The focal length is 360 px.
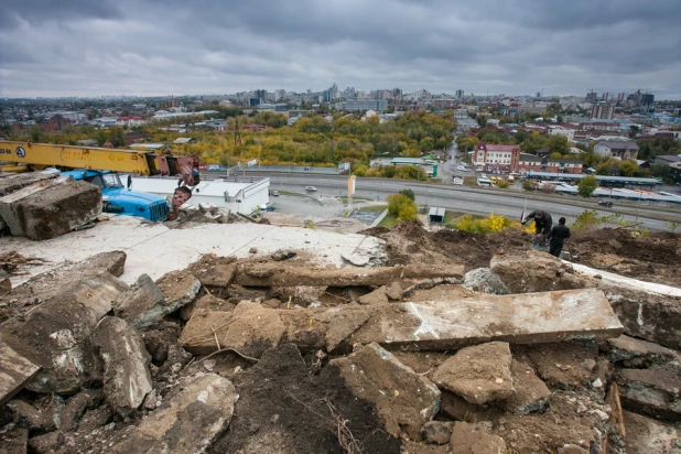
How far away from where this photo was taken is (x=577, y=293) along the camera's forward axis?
3.49 metres

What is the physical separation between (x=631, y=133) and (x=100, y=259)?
98.7 m

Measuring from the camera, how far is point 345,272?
4.60 meters

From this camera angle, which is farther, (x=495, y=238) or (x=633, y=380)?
(x=495, y=238)

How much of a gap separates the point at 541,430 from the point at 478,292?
1.83 metres

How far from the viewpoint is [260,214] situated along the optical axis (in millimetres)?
17953

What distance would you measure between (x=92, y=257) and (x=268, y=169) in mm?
36042

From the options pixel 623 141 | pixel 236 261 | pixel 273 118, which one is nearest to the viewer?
pixel 236 261

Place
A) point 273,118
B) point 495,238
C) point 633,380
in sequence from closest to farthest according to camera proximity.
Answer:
point 633,380, point 495,238, point 273,118

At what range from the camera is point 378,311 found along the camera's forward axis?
3520 millimetres

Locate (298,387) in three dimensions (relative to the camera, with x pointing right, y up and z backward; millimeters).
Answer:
(-331, -1251, -2844)

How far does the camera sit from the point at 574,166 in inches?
1806

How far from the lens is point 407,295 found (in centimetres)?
414

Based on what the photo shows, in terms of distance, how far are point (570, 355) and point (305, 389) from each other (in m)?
2.24

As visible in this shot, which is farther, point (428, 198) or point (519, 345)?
point (428, 198)

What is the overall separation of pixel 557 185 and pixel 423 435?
1615 inches

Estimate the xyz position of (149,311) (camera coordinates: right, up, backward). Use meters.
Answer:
(-1.98, -0.87, -3.78)

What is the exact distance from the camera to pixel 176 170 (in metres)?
8.08

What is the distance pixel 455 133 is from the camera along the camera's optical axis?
243 feet

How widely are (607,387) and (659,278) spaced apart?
12.2 feet

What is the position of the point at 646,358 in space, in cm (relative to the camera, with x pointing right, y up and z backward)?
(281, -121, -335)

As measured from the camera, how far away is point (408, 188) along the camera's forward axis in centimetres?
3106

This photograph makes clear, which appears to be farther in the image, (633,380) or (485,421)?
(633,380)
